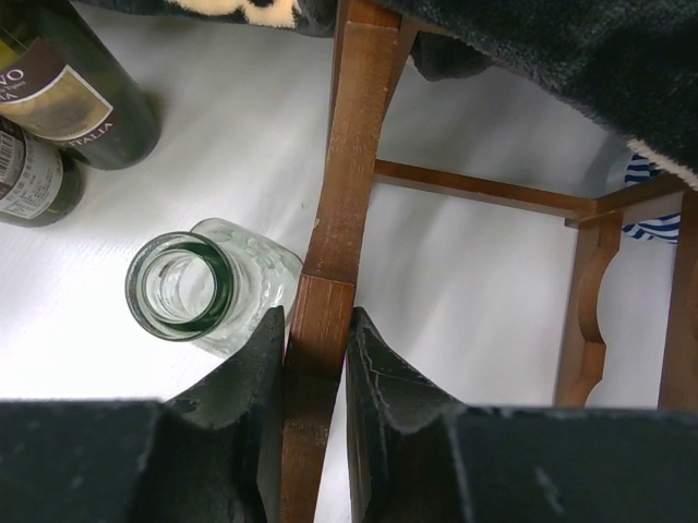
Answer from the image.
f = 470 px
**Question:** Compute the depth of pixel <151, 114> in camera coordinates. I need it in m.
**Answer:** 0.362 m

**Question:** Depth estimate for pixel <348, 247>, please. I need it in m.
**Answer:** 0.131 m

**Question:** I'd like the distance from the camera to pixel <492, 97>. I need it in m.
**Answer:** 0.408 m

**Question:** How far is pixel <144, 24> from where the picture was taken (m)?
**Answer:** 0.390 m

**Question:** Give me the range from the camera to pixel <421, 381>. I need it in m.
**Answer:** 0.088 m

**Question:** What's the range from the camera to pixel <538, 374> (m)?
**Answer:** 0.393 m

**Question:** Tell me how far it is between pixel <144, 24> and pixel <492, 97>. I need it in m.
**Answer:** 0.303 m

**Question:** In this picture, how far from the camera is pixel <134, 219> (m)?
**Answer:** 0.376 m

